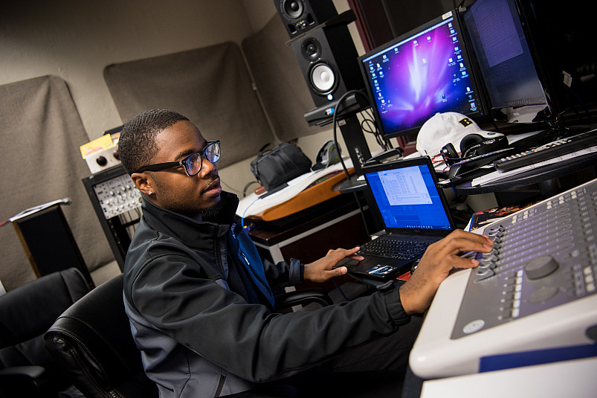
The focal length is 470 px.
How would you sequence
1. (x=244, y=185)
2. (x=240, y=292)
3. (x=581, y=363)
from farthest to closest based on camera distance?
1. (x=244, y=185)
2. (x=240, y=292)
3. (x=581, y=363)

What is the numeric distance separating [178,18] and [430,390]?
4.64 metres

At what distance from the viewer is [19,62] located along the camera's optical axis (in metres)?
3.81

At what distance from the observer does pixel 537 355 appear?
16.6 inches

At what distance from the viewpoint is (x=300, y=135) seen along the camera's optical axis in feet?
14.3

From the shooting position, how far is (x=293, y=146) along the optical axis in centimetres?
273

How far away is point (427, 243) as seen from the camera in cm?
132

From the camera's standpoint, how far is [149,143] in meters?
1.21

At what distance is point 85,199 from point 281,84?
6.50 feet

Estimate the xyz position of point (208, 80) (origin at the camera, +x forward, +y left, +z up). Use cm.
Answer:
(455, 87, 114)

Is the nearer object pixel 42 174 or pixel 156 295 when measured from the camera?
pixel 156 295

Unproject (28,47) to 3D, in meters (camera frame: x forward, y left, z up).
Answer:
(3.85, 2.21, 1.24)

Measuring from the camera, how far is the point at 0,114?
3652mm

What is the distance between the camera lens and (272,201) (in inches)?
86.0

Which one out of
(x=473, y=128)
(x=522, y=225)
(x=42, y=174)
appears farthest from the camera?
(x=42, y=174)

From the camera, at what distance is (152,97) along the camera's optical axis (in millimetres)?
4266

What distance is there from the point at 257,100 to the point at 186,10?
108 centimetres

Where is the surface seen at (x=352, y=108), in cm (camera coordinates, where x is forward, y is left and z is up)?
(205, -24, 40)

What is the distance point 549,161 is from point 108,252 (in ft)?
12.3

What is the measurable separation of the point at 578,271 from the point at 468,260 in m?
0.25

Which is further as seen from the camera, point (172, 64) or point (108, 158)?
point (172, 64)

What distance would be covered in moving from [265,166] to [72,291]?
1.18 m

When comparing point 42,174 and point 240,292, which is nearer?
point 240,292
